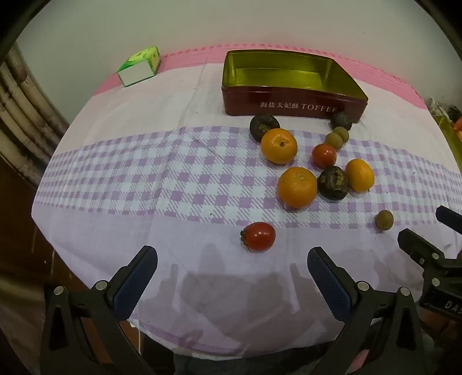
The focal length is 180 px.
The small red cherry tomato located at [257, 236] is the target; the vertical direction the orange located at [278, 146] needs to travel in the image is down.
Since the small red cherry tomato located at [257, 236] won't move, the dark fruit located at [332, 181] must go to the left in the image to meet it.
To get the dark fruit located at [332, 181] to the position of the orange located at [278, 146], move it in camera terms 69 mm left, 43 mm up and 10 mm forward.
